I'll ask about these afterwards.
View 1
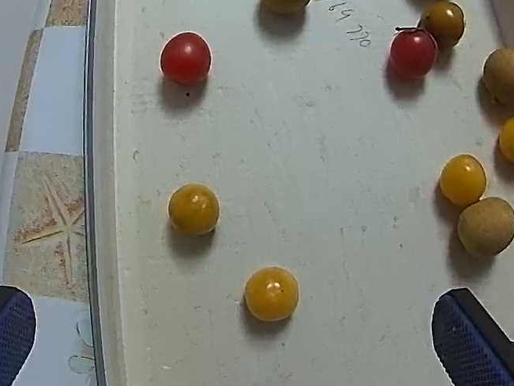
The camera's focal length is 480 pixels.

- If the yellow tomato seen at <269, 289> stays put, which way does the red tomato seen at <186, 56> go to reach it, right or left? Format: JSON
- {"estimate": "right"}
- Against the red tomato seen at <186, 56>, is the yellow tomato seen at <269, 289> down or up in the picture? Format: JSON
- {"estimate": "down"}
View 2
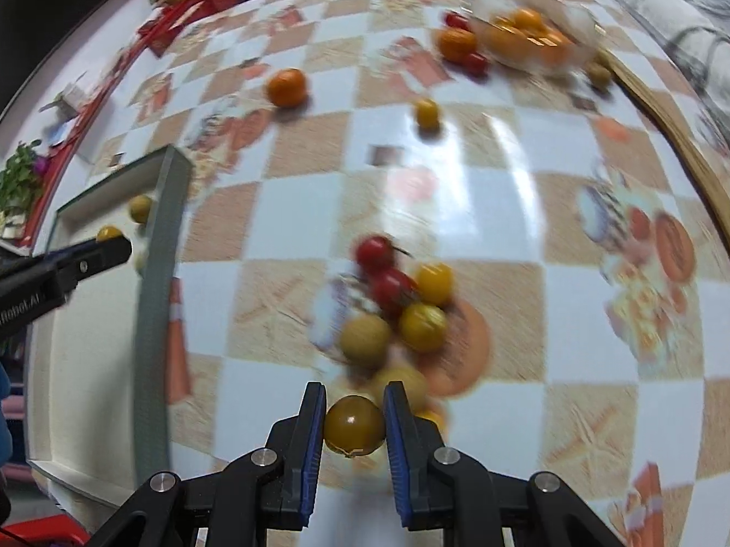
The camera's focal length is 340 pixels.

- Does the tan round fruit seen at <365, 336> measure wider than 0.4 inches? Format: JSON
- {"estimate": true}
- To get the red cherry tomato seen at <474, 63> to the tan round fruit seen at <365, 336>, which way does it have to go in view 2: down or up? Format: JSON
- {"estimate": "down"}
